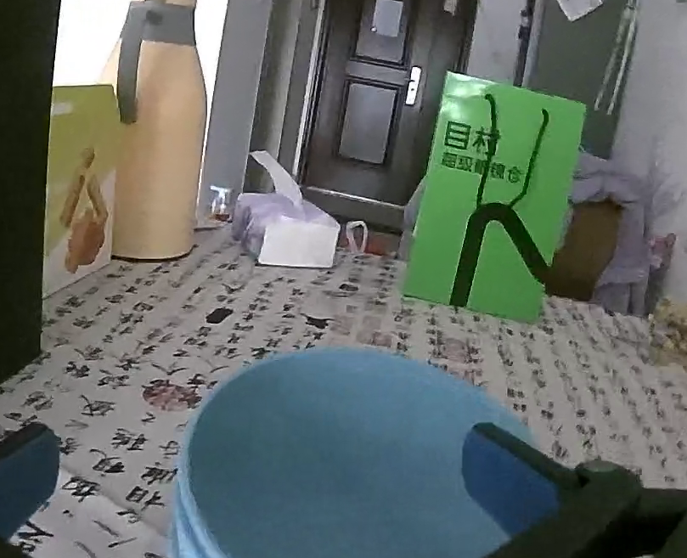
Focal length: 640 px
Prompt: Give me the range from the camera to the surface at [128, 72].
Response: 0.627 m

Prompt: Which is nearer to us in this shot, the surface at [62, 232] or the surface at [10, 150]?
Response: The surface at [10, 150]

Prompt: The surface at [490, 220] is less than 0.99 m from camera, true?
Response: Yes

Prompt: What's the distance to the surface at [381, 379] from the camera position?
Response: 0.303 m

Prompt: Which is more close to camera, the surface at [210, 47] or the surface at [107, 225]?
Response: The surface at [107, 225]

